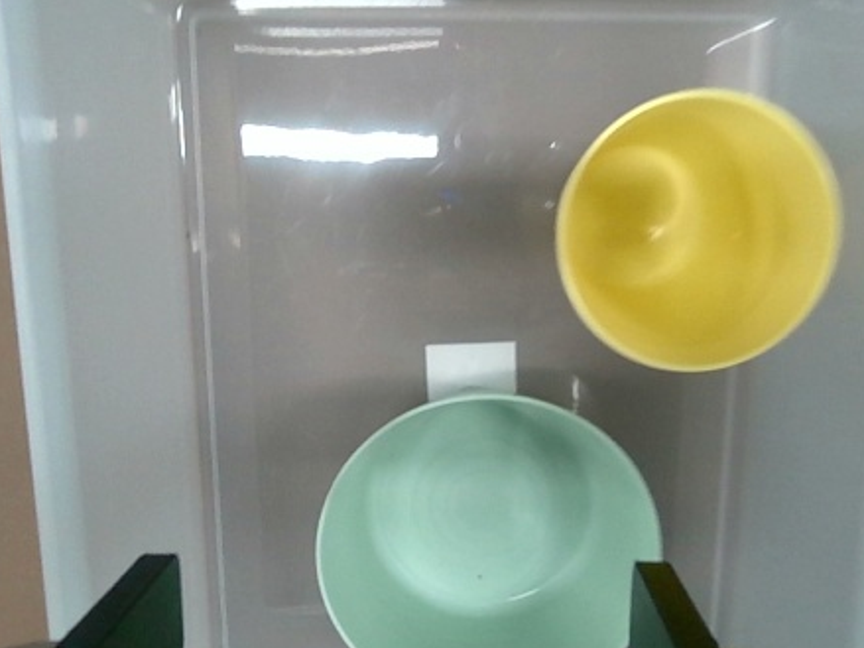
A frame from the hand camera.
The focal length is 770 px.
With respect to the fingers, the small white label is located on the right.
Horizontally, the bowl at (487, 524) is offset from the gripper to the right.
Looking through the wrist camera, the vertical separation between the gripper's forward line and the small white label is 1 in up.
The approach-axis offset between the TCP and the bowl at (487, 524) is 6 in.
